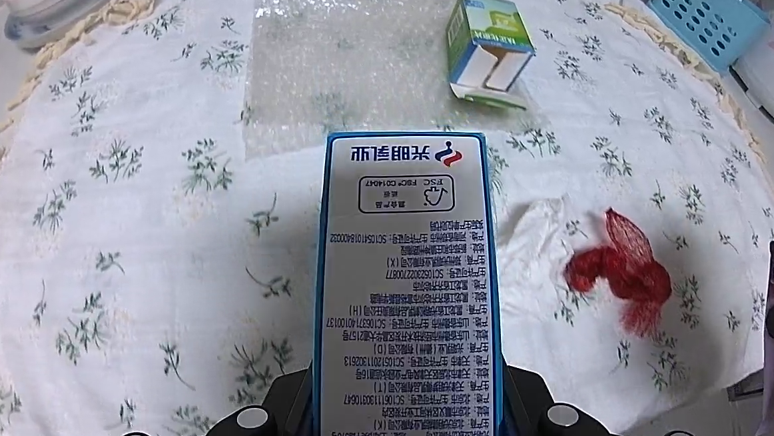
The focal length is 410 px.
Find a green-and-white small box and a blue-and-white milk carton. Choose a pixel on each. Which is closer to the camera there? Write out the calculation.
Green-and-white small box: pixel (489, 47), depth ~ 26.6 cm
Blue-and-white milk carton: pixel (406, 287), depth ~ 9.1 cm
Depths: 9.1 < 26.6
Closer to the camera: blue-and-white milk carton
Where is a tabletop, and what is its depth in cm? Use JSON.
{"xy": [96, 180], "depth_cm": 23.3}
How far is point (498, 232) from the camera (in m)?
0.264
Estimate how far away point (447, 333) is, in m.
0.087
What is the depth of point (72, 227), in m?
0.216
